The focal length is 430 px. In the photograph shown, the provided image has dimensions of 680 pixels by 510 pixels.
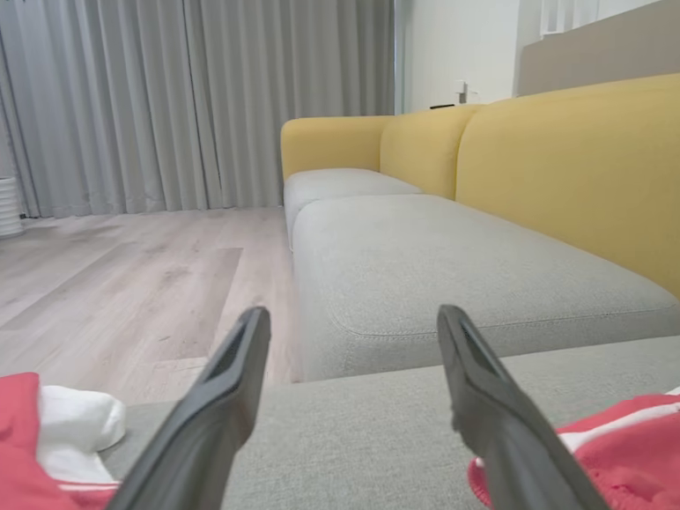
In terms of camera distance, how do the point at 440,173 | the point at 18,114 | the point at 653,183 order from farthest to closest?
the point at 18,114, the point at 440,173, the point at 653,183

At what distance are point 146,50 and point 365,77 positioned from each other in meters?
1.652

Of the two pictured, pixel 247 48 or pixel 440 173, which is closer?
pixel 440 173

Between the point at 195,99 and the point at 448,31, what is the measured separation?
1.958m

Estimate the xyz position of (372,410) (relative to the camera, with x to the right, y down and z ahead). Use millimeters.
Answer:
(25, 119, 322)

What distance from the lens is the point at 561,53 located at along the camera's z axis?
148.6 centimetres

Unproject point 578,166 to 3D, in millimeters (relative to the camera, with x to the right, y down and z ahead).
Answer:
(520, -194, 936)

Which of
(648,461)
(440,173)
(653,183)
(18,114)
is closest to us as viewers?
(648,461)

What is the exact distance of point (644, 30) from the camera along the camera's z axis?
1.132 metres

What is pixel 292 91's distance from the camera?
11.419 ft

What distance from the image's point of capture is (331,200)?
148.1 centimetres

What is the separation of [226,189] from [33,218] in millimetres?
1495

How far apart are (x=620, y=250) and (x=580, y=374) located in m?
0.571

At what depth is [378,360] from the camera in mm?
540

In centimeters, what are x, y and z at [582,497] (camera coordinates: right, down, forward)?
(3.5, 3.5, 5.8)

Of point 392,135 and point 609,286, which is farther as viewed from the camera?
point 392,135

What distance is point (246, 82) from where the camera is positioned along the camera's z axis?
11.209 feet

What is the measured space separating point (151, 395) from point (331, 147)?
2063mm

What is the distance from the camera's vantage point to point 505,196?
125.8cm

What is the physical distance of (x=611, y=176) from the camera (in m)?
0.839

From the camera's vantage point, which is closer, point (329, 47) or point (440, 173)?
point (440, 173)

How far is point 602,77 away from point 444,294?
3.647 feet

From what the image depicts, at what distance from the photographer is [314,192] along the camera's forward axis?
5.731ft
